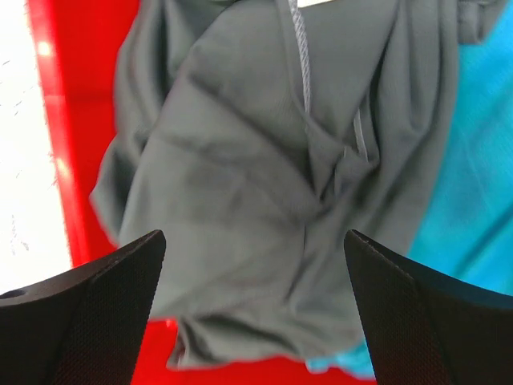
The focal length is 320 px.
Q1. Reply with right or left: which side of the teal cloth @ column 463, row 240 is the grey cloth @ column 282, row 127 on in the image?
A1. left

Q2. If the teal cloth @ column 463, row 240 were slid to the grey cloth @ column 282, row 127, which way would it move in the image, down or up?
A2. up

